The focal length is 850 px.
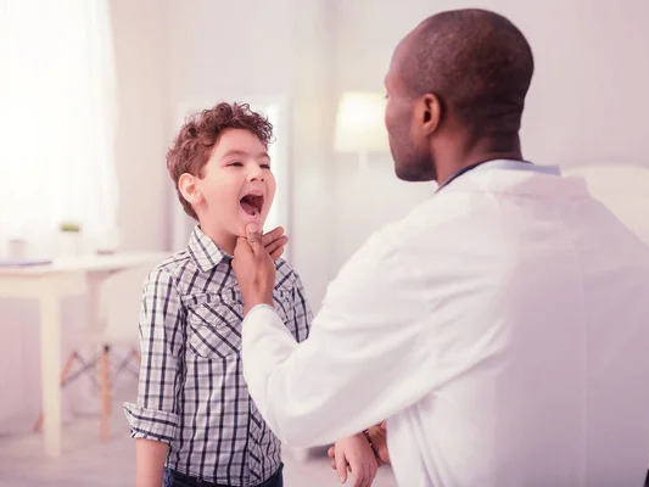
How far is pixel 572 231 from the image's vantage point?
90 cm

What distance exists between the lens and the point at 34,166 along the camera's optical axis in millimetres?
4155

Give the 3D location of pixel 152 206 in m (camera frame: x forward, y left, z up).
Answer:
(5.15, 1.04, 0.23)

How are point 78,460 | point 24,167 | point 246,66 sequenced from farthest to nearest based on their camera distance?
point 246,66 > point 24,167 > point 78,460

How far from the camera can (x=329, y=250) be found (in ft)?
12.8

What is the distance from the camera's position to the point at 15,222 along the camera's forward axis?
13.3ft

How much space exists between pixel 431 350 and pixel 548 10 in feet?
11.6

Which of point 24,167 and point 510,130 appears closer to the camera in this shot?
point 510,130

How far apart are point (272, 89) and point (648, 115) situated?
6.58ft

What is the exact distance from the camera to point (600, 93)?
157 inches

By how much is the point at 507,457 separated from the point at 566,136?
3375 mm

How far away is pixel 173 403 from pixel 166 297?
15 cm

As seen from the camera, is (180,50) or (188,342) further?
(180,50)

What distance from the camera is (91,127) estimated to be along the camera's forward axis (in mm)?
4448

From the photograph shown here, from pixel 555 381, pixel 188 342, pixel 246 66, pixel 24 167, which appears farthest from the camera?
pixel 246 66

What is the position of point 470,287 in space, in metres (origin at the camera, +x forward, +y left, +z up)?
(0.86, -0.15, -0.04)

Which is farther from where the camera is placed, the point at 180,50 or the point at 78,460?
the point at 180,50

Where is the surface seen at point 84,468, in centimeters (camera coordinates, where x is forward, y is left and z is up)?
(335, 95, -89)

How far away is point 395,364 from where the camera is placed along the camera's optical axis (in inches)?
35.3

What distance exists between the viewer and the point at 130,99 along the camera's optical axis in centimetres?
495

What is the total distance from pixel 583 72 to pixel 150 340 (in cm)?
330

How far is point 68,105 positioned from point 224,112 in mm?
3236

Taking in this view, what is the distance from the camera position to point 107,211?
4.59 meters
